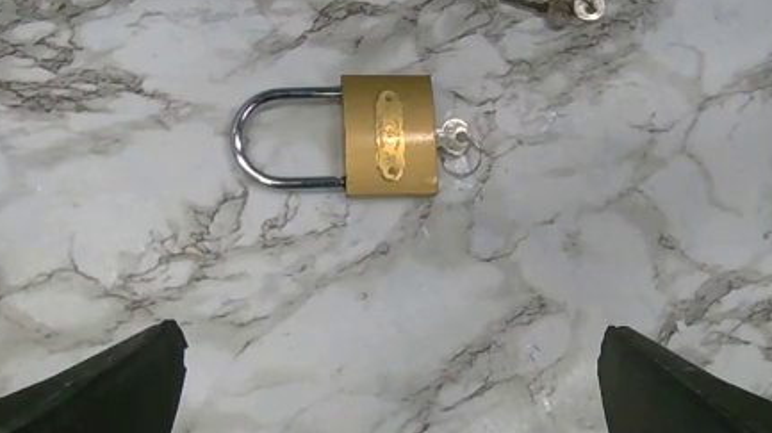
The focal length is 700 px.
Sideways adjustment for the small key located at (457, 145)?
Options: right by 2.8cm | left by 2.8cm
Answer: right by 2.8cm
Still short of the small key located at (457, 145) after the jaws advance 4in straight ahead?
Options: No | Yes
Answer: Yes
